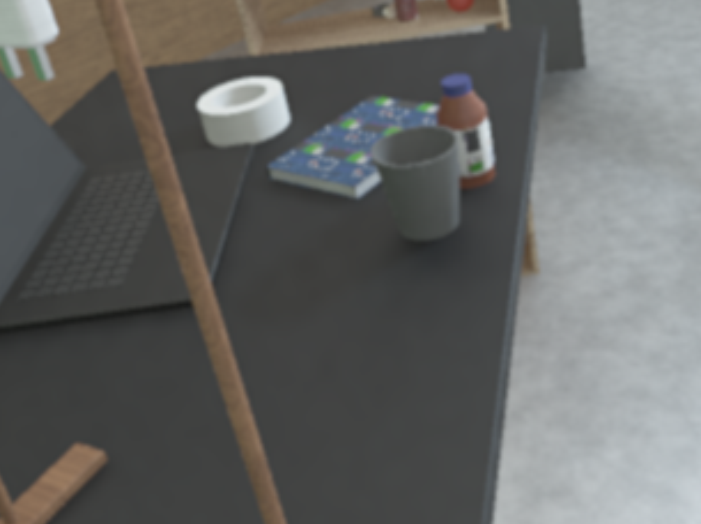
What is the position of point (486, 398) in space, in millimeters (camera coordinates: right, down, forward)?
(105, 104, 743)

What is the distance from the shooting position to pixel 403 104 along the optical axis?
3.953 feet

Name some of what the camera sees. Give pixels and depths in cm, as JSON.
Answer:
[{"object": "plug", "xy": [3, 1], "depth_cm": 39.5}, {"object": "book", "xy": [348, 148], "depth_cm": 112.7}]

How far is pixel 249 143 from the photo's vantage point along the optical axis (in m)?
1.205

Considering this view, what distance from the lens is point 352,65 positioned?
140.4cm

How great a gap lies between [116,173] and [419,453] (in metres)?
0.658

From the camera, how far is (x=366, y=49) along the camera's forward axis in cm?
145.2

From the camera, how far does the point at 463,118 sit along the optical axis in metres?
0.978

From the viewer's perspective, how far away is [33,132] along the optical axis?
1172 millimetres

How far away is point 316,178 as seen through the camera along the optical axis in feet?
3.538

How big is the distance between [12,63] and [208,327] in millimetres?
151

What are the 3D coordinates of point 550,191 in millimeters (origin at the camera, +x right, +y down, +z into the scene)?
(605, -214, 2842)

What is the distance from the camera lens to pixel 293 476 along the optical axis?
0.716m
